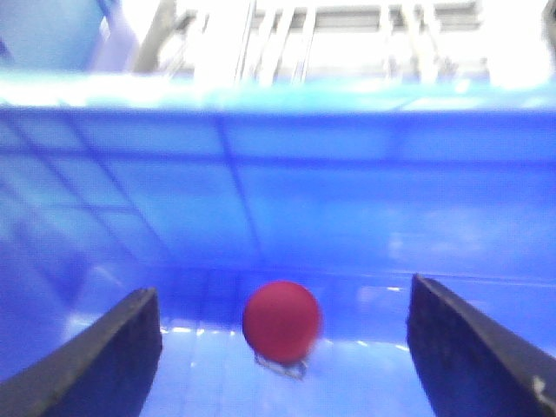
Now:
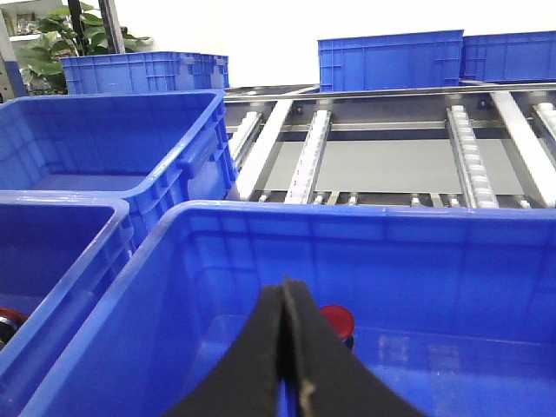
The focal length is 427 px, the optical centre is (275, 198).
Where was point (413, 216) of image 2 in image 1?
[462, 114]
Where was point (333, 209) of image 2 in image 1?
[272, 100]
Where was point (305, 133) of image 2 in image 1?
out of view
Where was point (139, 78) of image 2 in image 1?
out of view
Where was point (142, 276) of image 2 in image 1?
out of view
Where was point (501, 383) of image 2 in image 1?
hidden
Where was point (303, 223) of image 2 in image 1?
[207, 130]
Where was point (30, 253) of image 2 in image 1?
out of view
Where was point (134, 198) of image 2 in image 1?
out of view
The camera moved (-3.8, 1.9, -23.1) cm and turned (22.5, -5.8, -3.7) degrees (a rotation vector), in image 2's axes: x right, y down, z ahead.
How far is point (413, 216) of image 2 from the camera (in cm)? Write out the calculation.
In image 1: (462, 114)
Lens distortion: small
Corrected for the turn = (462, 114) rotated by (-22.5, 5.8, 3.7) degrees = (518, 299)
Parallax in x = 518 - 413 = 105 px
Pixels from centre = 518 - 275 = 243 px
Depth = (focal length × move right - pixels from centre × move ahead) / parallax = (427 × (-3.8) - 243 × (-23.1)) / 105 = (-1622.6 - (-5613.3)) / 105 = 3990.7 / 105 = 38.0 cm
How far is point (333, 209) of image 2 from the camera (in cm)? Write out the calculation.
In image 1: (272, 100)
Lens distortion: small
Corrected for the turn = (272, 100) rotated by (-22.5, 5.8, 3.7) degrees = (317, 271)
Parallax in y = 271 - 209 = 62 px
Pixels from centre = 271 - 198 = 73 px
Depth = (focal length × move down - pixels from centre × move ahead) / parallax = (427 × 1.9 - 73 × (-23.1)) / 62 = (811.3 - (-1686.3)) / 62 = 2497.6 / 62 = 40.3 cm
